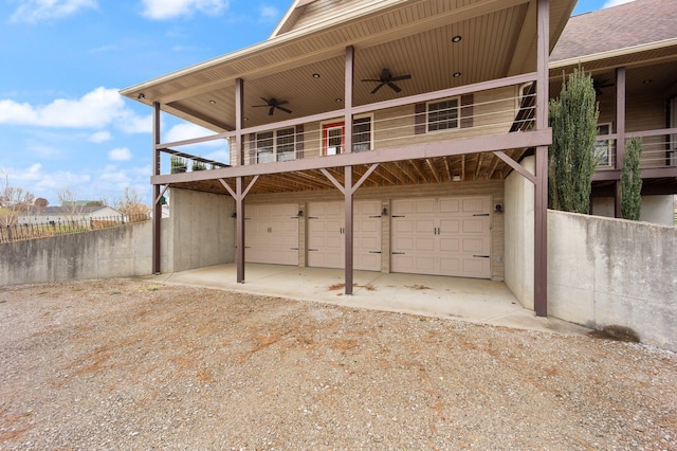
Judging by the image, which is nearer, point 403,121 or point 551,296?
point 551,296

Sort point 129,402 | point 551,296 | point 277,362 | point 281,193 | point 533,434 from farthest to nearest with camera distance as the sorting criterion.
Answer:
1. point 281,193
2. point 551,296
3. point 277,362
4. point 129,402
5. point 533,434

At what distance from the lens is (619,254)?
3699 mm

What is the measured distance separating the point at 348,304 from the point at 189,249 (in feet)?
20.8

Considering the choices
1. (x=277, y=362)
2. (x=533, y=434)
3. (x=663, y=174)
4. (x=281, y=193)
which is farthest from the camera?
(x=281, y=193)

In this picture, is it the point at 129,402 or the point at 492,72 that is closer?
the point at 129,402

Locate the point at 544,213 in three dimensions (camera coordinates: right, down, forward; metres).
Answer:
(3.31, -0.20, 4.33)

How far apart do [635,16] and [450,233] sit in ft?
29.6

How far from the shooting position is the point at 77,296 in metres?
5.93

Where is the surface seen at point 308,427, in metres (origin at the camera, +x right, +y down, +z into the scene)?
(-0.24, 1.60, 2.13)

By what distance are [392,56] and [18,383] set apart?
7954mm

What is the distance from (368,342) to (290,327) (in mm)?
1228

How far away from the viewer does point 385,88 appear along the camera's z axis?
757cm

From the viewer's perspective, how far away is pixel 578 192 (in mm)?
4758

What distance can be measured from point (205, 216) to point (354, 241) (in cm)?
530

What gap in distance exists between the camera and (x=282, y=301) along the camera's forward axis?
536 centimetres

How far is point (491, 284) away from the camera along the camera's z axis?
21.9 ft

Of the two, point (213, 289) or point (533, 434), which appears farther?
point (213, 289)

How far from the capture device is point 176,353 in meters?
3.34

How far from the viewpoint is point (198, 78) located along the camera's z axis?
7184 mm

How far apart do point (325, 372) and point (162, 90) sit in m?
8.67

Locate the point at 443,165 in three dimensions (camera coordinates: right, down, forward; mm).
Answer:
(2468, -1402, 6316)

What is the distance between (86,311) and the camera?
16.2ft
